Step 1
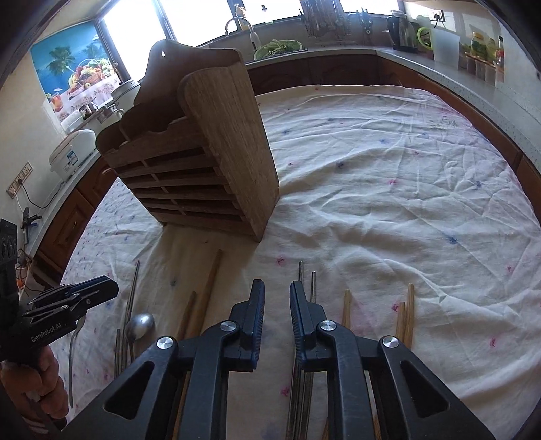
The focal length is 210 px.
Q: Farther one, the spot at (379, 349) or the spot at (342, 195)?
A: the spot at (342, 195)
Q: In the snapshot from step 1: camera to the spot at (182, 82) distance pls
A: 0.078 m
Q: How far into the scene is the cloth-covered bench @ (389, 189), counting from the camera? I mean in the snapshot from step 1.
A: 0.174 m
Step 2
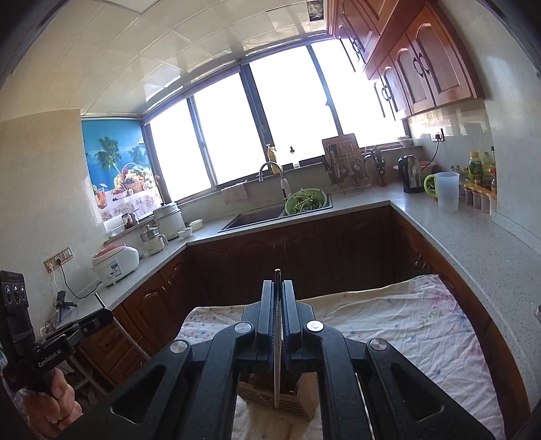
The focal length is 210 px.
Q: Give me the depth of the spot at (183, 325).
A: 0.611 m
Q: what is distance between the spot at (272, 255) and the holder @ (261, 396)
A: 1.112 m
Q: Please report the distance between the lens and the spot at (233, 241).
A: 1.387 m
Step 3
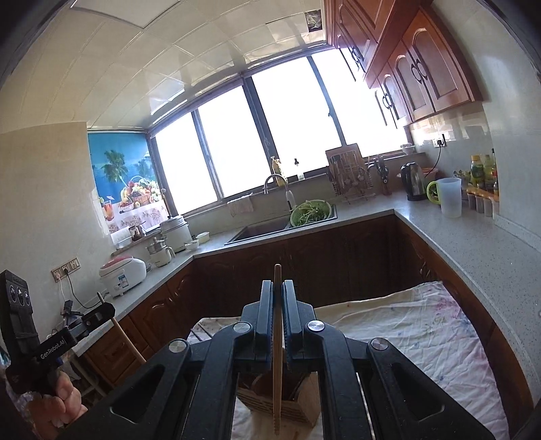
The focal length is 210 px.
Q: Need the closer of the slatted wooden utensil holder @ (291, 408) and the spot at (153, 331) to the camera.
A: the slatted wooden utensil holder @ (291, 408)
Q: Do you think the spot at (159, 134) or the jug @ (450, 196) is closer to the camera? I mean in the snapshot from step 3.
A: the jug @ (450, 196)
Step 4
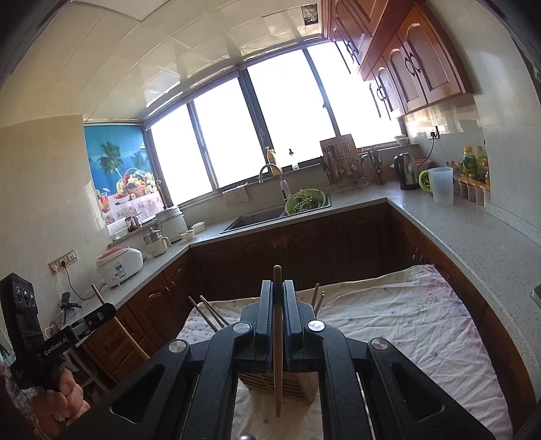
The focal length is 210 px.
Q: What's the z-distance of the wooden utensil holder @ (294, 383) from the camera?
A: 0.257 m
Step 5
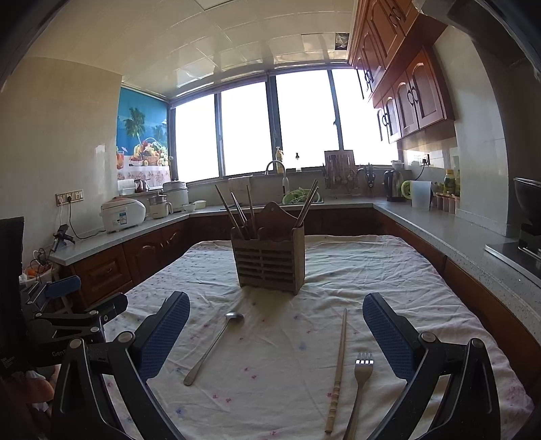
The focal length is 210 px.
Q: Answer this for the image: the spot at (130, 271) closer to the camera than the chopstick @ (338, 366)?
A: no
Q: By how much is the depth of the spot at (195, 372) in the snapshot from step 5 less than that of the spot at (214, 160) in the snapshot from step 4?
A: 1.823 m
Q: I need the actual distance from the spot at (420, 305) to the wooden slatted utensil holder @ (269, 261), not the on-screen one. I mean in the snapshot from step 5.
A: 0.319 m
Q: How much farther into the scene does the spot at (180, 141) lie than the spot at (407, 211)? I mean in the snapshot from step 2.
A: 1.152 m
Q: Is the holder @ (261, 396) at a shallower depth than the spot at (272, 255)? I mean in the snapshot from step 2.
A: yes
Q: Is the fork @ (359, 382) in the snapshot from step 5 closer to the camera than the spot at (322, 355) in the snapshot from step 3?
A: no
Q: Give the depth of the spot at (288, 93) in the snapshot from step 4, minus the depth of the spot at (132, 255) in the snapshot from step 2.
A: 0.506 m
